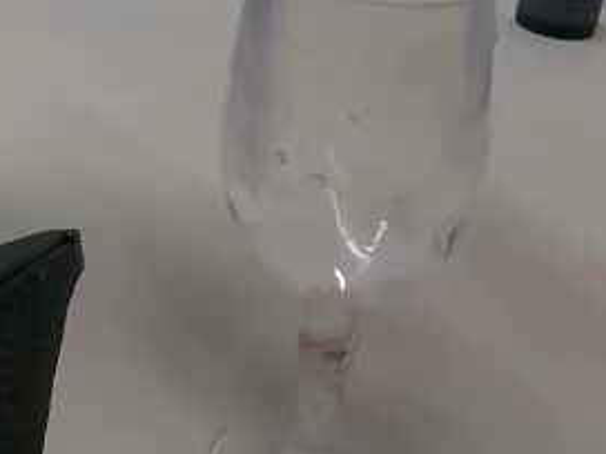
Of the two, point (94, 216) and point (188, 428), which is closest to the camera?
Point (188, 428)
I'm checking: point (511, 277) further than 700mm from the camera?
No
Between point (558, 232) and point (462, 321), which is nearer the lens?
Point (462, 321)
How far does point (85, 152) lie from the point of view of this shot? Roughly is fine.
Approx. 439mm
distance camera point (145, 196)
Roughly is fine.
Approx. 412mm
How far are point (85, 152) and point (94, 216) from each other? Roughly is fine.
Approx. 57mm
